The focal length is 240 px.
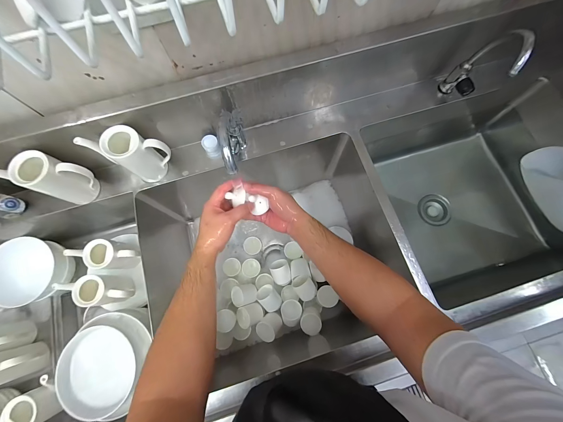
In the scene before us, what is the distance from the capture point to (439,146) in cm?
103.3

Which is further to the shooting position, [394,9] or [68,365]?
[68,365]

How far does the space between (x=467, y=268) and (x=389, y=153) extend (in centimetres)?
62.0

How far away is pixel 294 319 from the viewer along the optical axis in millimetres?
784

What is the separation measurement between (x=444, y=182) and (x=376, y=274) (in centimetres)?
91.9

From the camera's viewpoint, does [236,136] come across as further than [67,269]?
No

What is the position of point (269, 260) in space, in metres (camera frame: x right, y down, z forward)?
(-0.048, 0.194, 0.953)

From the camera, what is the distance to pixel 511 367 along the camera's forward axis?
0.229 m

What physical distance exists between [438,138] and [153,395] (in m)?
1.222

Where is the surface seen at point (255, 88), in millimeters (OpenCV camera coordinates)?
(-57, -271, 537)

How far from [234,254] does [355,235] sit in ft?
1.510

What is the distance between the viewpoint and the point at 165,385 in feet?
0.965

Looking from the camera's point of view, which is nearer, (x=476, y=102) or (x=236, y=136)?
(x=236, y=136)

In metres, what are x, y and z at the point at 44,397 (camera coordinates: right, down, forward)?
(-0.561, 0.442, 0.576)

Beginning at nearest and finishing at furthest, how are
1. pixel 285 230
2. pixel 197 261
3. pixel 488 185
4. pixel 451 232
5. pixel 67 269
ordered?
1. pixel 197 261
2. pixel 285 230
3. pixel 67 269
4. pixel 488 185
5. pixel 451 232

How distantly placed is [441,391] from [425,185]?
108.9 cm

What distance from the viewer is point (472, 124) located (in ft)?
3.042

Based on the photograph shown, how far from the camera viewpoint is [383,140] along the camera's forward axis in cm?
119.6

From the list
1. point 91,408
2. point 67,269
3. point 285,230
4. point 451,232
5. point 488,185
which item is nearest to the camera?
point 285,230

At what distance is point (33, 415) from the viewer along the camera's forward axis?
563mm

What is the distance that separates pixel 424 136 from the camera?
106.4 cm

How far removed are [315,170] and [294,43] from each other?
1.518 feet

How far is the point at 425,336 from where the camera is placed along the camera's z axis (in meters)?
0.293
